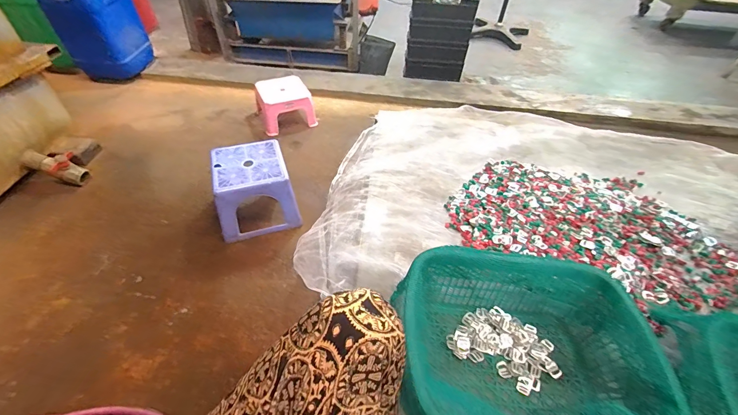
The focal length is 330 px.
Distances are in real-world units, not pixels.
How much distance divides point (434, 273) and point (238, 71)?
71.89 inches

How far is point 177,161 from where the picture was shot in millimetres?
1375

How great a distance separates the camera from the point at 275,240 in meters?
1.10

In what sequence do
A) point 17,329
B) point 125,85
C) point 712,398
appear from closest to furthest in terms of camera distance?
point 712,398 < point 17,329 < point 125,85

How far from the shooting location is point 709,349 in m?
0.64

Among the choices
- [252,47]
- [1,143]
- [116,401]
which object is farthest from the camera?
[252,47]

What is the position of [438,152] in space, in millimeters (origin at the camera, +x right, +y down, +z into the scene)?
(255, -200, 1203)

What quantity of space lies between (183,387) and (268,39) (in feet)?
6.91

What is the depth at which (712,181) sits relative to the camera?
1221 mm

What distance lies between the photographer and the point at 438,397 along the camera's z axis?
0.52 meters

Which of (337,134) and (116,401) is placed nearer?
(116,401)

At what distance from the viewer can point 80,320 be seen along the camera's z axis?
0.88 meters

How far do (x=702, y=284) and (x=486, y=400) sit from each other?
2.319 feet

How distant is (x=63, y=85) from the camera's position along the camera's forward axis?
1.75 m

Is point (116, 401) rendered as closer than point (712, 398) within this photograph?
No

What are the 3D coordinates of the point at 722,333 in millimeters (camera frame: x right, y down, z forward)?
(699, 249, 652)

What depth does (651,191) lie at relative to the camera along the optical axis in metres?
1.15

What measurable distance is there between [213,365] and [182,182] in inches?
29.09

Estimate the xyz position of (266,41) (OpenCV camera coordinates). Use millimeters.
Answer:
(-691, -1114, 2214)

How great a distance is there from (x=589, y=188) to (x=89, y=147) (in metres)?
1.93

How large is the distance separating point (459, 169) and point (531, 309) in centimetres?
53.2

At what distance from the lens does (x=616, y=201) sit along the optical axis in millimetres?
1050
